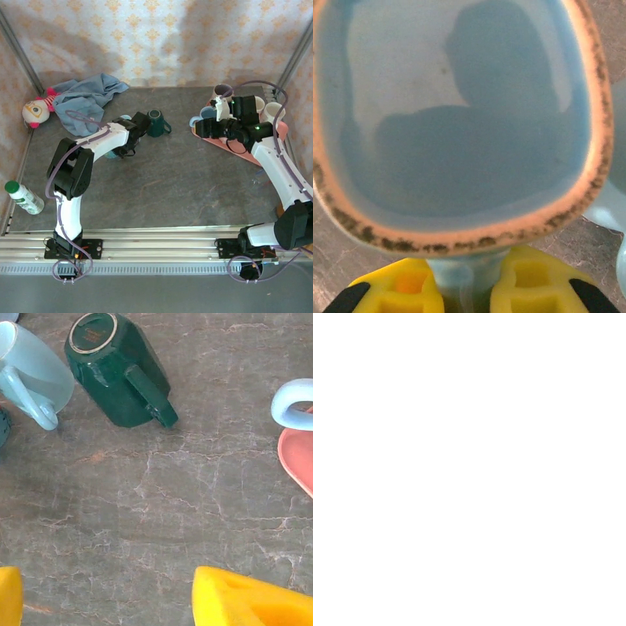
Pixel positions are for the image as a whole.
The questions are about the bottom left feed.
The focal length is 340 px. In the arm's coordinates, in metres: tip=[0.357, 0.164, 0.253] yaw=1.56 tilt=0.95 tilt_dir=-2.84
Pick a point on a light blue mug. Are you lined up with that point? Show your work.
Light blue mug: pixel (25, 373)
Where the gripper would land if it went straight down: (217, 601)
Error right in the picture ≈ -0.160 m
Error up in the picture ≈ 0.225 m
Picture right, in the arm's axes = (cos(yaw), sin(yaw)) = (cos(1.56), sin(1.56)) = (0.011, 1.000)
Picture up, in the arm's axes = (-sin(yaw), cos(yaw)) = (-1.000, 0.011)
Move = error right × picture right + error up × picture up = -0.160 × (0.011, 1.000) + 0.225 × (-1.000, 0.011) = (-0.227, -0.158) m
New position = tip + move = (0.357, 0.164) + (-0.227, -0.158) = (0.130, 0.006) m
Distance to move = √((-0.227)² + (-0.158)²) = 0.277 m
Lined up (within 0.02 m)? 0.277 ≥ 0.02, so no
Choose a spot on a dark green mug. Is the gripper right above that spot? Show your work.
Dark green mug: pixel (116, 368)
Where the gripper would land if it went straight down: (217, 601)
Error right in the picture ≈ -0.050 m
Error up in the picture ≈ 0.186 m
Picture right, in the arm's axes = (cos(yaw), sin(yaw)) = (cos(1.56), sin(1.56)) = (0.011, 1.000)
Picture up, in the arm's axes = (-sin(yaw), cos(yaw)) = (-1.000, 0.011)
Move = error right × picture right + error up × picture up = -0.050 × (0.011, 1.000) + 0.186 × (-1.000, 0.011) = (-0.187, -0.048) m
New position = tip + move = (0.357, 0.164) + (-0.187, -0.048) = (0.170, 0.116) m
Distance to move = √((-0.187)² + (-0.048)²) = 0.193 m
Lined up (within 0.02 m)? 0.193 ≥ 0.02, so no
